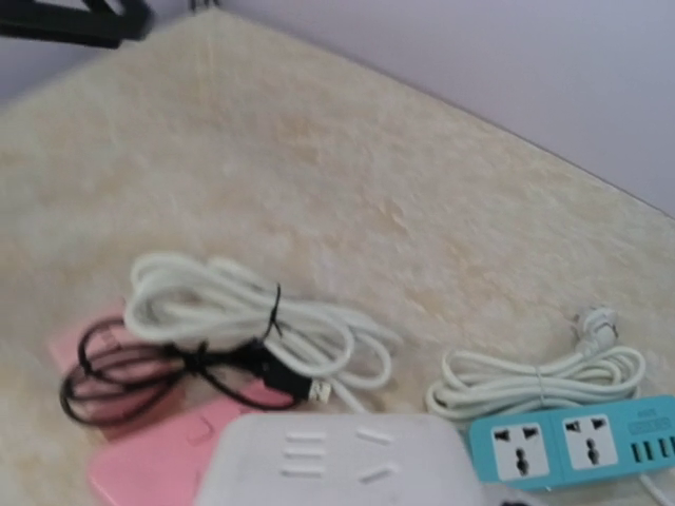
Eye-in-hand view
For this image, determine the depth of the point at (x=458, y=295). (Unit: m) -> Estimated at 0.436 metres.
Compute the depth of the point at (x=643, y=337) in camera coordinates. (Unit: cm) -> Close to 41.9 centimetres.
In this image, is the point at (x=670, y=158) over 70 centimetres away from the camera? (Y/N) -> N
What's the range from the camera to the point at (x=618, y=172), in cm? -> 54.2 centimetres, roughly.
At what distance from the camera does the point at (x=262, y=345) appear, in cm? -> It's roughly 32.7 centimetres from the lens.
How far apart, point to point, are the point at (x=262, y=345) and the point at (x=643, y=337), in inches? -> 12.7 inches
